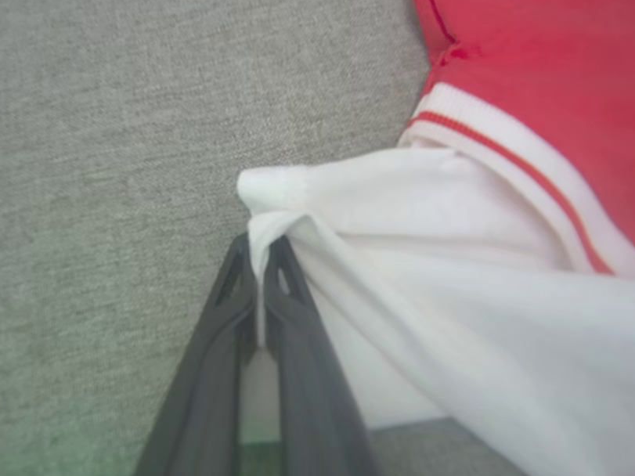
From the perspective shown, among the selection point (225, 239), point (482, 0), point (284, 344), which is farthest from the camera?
point (482, 0)

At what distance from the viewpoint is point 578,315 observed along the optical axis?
8.7cm

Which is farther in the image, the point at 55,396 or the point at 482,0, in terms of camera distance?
the point at 482,0

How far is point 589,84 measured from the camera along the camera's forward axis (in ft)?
0.350

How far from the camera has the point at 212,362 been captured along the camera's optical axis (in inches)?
2.58

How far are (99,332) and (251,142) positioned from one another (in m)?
0.060

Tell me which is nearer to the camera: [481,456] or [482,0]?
[481,456]

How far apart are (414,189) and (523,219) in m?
0.026

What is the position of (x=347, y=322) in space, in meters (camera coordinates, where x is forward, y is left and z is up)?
(0.090, -0.006, -0.019)

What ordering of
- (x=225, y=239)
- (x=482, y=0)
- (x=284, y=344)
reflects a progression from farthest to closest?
(x=482, y=0), (x=225, y=239), (x=284, y=344)

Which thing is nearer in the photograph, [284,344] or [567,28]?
[284,344]

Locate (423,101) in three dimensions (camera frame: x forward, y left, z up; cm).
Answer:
(10.3, -2.8, 3.6)

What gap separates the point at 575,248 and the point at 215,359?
8.3cm

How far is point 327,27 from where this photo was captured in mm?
113

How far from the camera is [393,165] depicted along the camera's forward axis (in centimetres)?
9.6

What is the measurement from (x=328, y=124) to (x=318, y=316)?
53mm

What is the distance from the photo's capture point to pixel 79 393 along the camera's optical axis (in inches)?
3.26

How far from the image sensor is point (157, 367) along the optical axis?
8.6cm

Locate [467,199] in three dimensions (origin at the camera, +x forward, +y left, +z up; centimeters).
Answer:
(9.5, -3.5, 0.9)

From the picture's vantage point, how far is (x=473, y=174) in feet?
0.316

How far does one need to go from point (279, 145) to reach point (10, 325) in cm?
8.0

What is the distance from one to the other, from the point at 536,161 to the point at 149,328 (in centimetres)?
9.9

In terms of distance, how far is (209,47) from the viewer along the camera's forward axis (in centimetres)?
10.9
